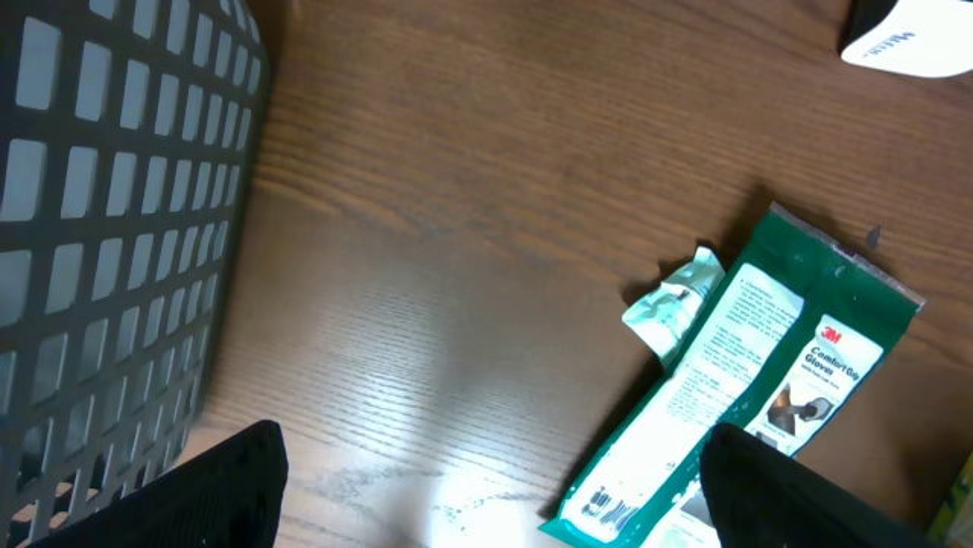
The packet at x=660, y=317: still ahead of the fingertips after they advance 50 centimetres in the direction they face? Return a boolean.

false

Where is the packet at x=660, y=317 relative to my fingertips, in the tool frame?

12.5 centimetres to the right, then 11.4 centimetres down, then 23.9 centimetres forward

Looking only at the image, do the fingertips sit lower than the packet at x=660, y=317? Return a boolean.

true

